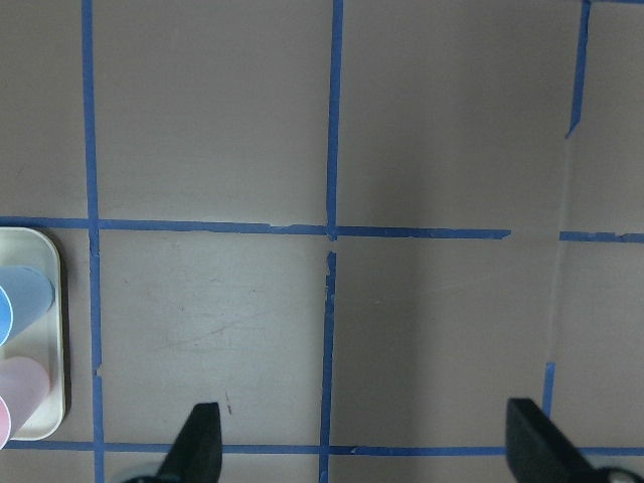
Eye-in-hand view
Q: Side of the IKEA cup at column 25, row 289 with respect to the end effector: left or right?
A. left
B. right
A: A
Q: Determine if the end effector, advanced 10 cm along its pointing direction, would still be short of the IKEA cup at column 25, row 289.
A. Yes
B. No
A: A
